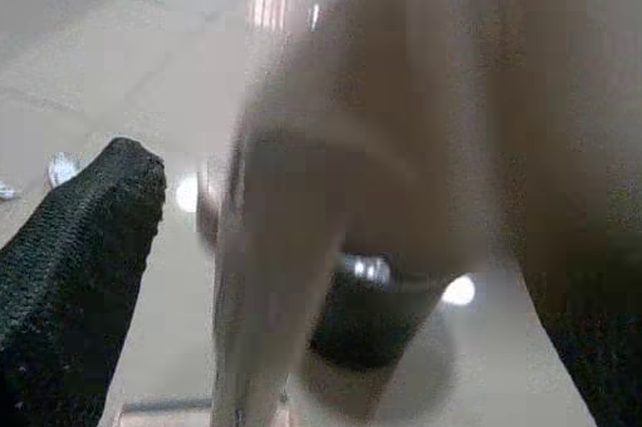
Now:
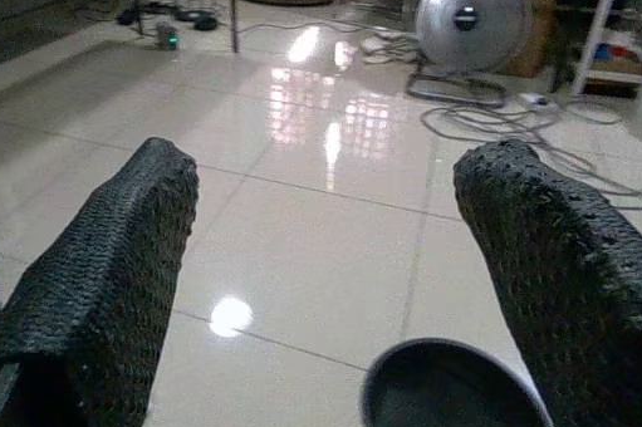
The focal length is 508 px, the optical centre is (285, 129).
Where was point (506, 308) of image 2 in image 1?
on the gripper
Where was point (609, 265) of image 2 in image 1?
on the gripper
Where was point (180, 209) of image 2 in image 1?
on the gripper
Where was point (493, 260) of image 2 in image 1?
on the gripper
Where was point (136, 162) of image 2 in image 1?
on the gripper
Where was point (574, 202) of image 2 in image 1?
on the gripper
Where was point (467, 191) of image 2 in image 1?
on the gripper
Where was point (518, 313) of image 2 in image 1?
on the gripper
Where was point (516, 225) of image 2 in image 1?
on the gripper
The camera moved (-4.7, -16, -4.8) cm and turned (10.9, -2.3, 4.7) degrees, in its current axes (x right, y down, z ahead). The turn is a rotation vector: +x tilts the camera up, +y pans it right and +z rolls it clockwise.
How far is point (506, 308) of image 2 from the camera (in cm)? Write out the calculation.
In image 1: it moves with the camera, so can't triangulate
Depth by eye ≈ 9.2 cm
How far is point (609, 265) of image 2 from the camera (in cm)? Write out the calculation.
In image 1: it moves with the camera, so can't triangulate
Depth by eye ≈ 6.2 cm
